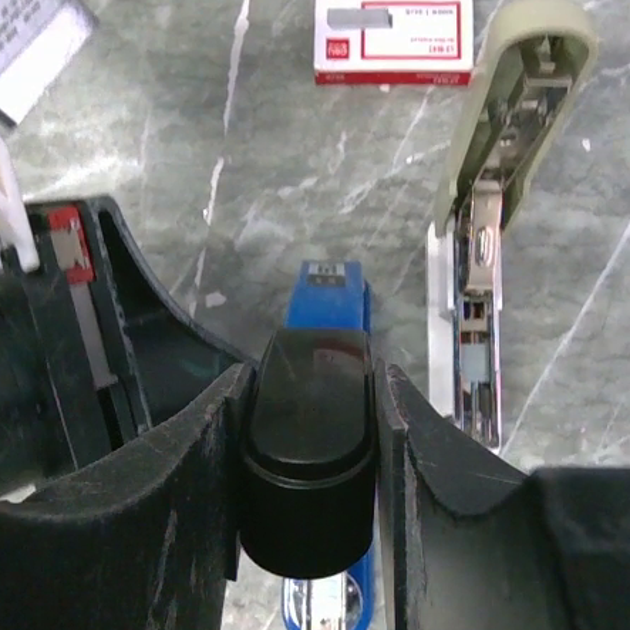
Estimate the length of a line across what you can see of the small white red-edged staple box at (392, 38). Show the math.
Real size ≈ 6.8 cm
Edges: (315, 38), (472, 38)
Size in the image = 472 - 315 = 157 px
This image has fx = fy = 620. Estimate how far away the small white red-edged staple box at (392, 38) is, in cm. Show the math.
Depth = focal length · real size / size in the image = 620 · 6.8 / 157 = 26.9 cm
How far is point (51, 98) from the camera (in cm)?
28.3
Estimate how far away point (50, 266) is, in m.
0.151
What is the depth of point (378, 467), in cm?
12.8
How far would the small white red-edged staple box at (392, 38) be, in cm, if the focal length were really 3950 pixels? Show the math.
Depth = focal length · real size / size in the image = 3950 · 6.8 / 157 = 171.1 cm
